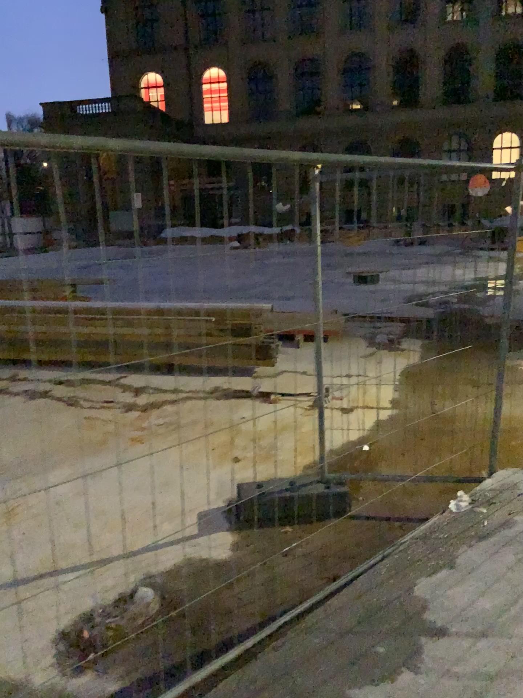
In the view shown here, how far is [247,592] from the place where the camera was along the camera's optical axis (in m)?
2.61

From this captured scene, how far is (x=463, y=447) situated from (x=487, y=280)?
3.11 feet

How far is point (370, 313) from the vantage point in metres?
2.51

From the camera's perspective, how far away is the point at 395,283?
2.55 meters

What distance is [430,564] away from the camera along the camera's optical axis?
8.35 ft

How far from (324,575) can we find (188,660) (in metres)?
0.76

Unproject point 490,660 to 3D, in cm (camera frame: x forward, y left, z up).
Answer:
(200, -80, -110)

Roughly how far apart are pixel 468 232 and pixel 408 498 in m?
1.51

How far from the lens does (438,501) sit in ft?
10.7

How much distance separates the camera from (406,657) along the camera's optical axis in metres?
2.04

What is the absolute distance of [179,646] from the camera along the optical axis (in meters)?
2.38

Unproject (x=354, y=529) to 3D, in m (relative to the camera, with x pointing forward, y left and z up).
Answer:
(3.06, -0.50, -0.99)

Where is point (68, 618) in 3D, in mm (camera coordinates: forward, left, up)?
(2564, 851, -1227)

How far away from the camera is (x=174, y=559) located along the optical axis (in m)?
3.06

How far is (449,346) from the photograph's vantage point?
298 cm
